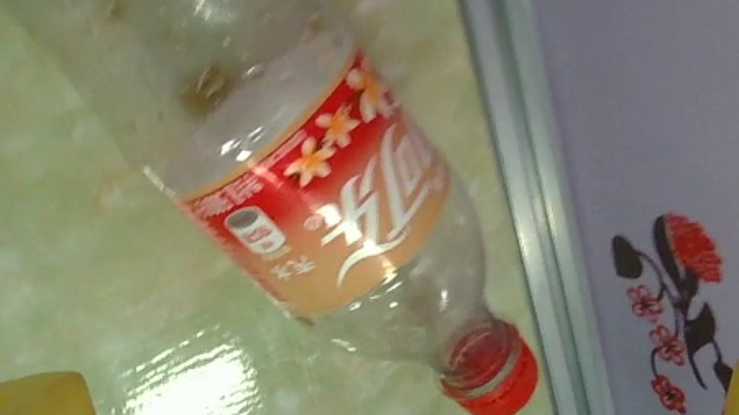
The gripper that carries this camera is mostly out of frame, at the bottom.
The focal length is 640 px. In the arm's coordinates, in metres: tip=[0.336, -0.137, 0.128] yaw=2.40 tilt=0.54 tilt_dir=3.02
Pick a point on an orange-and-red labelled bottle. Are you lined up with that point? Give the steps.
Orange-and-red labelled bottle: pixel (311, 177)
Spot straight below the gripper: (287, 271)
Error right in the picture ≈ 0.005 m
Error up in the picture ≈ 0.023 m
Picture right, in the arm's axes = (cos(yaw), sin(yaw)) = (cos(2.40), sin(2.40)) = (-0.737, 0.675)
Picture up, in the arm's axes = (-sin(yaw), cos(yaw)) = (-0.675, -0.737)
Move = error right * picture right + error up * picture up = 0.005 * (-0.737, 0.675) + 0.023 * (-0.675, -0.737) = (-0.019, -0.014) m
Target = tip + move = (0.336, -0.137) + (-0.019, -0.014) = (0.317, -0.151) m
Length of the move = sqrt((-0.019)^2 + (-0.014)^2) = 0.024 m
Lined up (within 0.02 m)? 0.024 >= 0.02, so no
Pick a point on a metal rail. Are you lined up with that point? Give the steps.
Metal rail: pixel (508, 112)
Spot straight below the gripper: (287, 271)
Error right in the picture ≈ 0.119 m
Error up in the picture ≈ 0.026 m
Picture right, in the arm's axes = (cos(yaw), sin(yaw)) = (cos(2.40), sin(2.40)) = (-0.737, 0.675)
Picture up, in the arm's axes = (-sin(yaw), cos(yaw)) = (-0.675, -0.737)
Move = error right * picture right + error up * picture up = 0.119 * (-0.737, 0.675) + 0.026 * (-0.675, -0.737) = (-0.105, 0.061) m
Target = tip + move = (0.336, -0.137) + (-0.105, 0.061) = (0.231, -0.076) m
Length of the move = sqrt((-0.105)^2 + 0.061^2) = 0.121 m
Lined up (within 0.02 m)? 0.121 >= 0.02, so no
